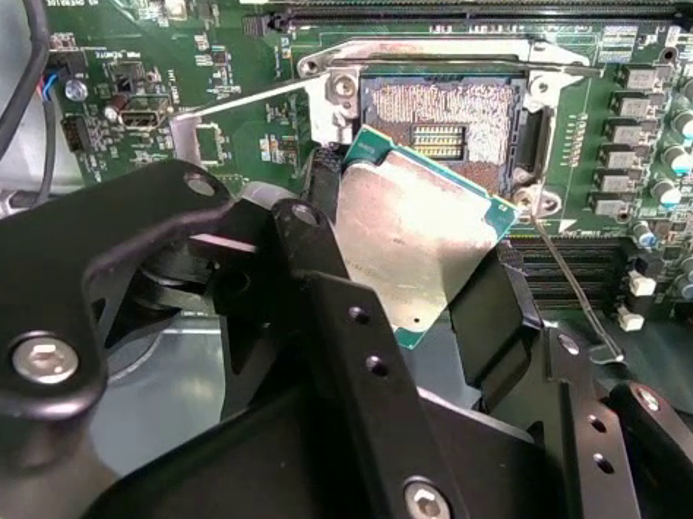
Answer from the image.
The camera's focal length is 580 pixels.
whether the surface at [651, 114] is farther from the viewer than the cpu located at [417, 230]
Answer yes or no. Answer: Yes
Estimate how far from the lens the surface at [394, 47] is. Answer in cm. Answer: 19.9
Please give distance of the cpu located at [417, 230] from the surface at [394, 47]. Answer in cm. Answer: 8.4
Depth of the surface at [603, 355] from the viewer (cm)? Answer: 25.1
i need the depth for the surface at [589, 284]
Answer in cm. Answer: 25.5
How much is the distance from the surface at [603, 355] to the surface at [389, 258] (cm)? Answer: 14.9
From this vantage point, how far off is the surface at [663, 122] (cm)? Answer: 21.1
